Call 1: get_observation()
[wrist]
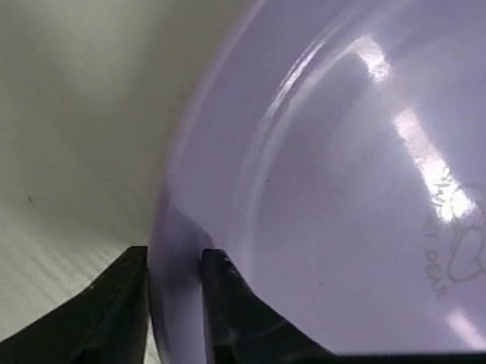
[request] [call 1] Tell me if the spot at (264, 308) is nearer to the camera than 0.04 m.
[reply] No.
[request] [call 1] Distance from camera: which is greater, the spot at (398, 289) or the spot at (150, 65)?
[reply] The spot at (398, 289).
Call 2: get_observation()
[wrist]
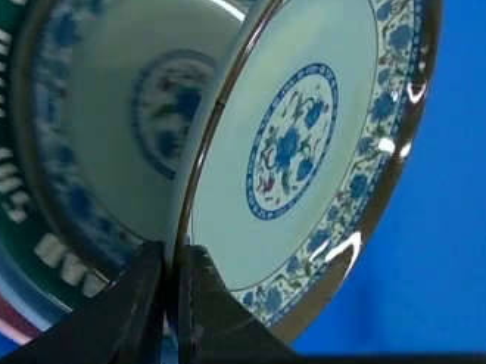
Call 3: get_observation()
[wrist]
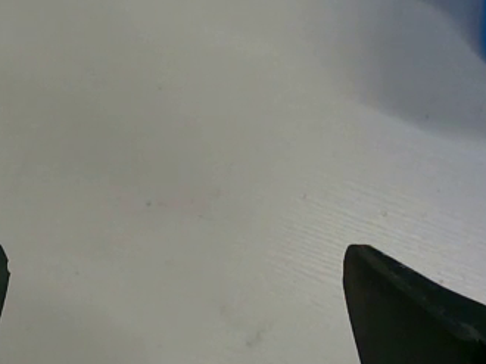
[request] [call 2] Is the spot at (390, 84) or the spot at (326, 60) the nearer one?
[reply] The spot at (326, 60).
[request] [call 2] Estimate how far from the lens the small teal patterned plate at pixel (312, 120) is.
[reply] 0.188 m.
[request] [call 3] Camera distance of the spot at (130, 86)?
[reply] 0.340 m.
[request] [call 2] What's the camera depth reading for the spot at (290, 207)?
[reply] 0.196 m.
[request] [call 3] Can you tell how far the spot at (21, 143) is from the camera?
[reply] 0.325 m.
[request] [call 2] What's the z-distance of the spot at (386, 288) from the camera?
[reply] 0.326 m.
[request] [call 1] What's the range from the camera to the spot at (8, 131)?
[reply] 0.138 m.
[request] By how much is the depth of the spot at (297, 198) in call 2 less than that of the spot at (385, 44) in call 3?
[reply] 0.167 m.
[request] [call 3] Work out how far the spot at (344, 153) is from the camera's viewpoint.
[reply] 0.346 m.
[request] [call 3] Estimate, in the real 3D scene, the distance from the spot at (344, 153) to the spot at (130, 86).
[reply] 0.133 m.
